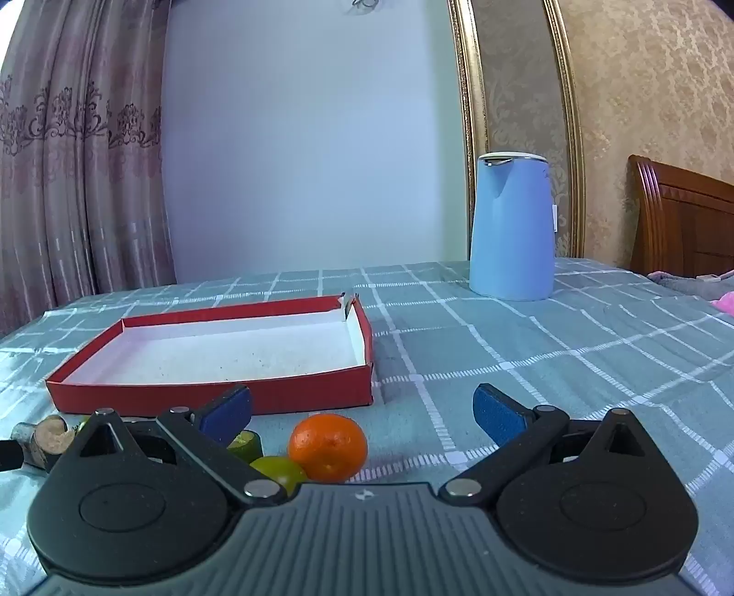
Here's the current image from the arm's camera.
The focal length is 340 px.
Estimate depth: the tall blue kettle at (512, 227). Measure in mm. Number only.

476

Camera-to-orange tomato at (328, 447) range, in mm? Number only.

173

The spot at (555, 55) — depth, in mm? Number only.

795

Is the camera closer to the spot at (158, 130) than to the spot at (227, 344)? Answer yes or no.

No.

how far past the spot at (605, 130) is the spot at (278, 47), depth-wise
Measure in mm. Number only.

161

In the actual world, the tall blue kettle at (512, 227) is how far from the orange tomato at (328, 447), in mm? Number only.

436

